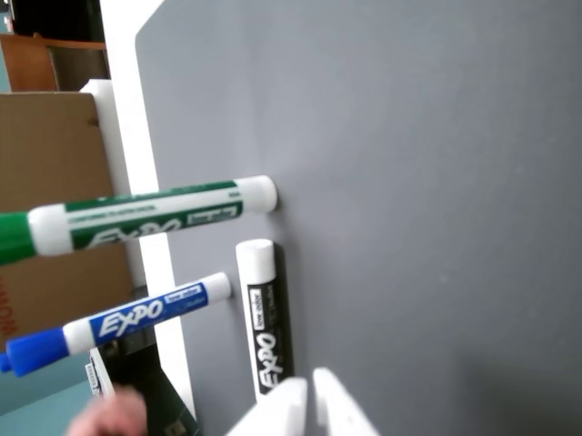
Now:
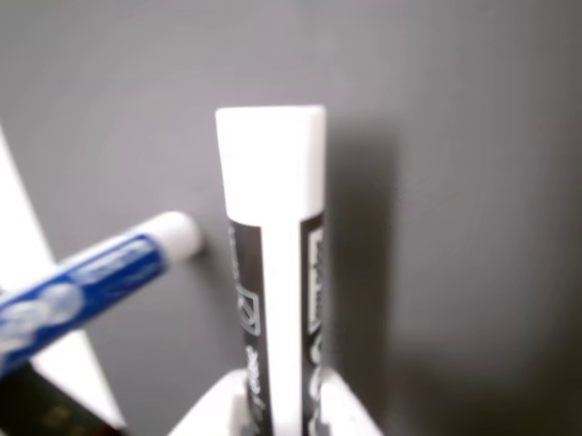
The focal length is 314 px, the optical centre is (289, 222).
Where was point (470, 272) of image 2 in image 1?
[323, 335]
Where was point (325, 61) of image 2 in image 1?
[260, 218]
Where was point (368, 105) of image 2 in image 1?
[275, 240]
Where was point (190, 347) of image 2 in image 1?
[227, 367]
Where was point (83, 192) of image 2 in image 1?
[185, 257]
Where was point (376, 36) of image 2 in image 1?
[273, 213]
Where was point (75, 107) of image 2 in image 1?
hidden
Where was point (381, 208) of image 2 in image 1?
[287, 291]
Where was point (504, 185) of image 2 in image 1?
[322, 288]
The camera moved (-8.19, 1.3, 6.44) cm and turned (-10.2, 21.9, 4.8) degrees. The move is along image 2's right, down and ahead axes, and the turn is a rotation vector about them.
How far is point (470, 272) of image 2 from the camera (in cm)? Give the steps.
In image 1: (323, 335)
Lens distortion: small
Without the rotation = (323, 335) rotated by (10.2, -21.9, -4.8) degrees = (209, 279)
Parallax in x = 209 − 470 = -261 px
Pixels from centre = 209 − 289 = -80 px
Depth = (focal length × move right − pixels from centre × move ahead) ÷ parallax = (314 × (-8.19) − (-80) × 6.44) ÷ (-261) = (-2571.66 − (-515.2)) ÷ (-261) = -2056.46 ÷ (-261) = 7.9 cm
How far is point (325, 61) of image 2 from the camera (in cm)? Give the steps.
In image 1: (260, 218)
Lens distortion: small
Without the rotation = (260, 218) rotated by (10.2, -21.9, -4.8) degrees = (123, 165)
Parallax in x = 123 − 325 = -202 px
Pixels from centre = 123 − 289 = -166 px
Depth = (focal length × move right − pixels from centre × move ahead) ÷ parallax = (314 × (-8.19) − (-166) × 6.44) ÷ (-202) = (-2571.66 − (-1069.04)) ÷ (-202) = -1502.62 ÷ (-202) = 7.4 cm
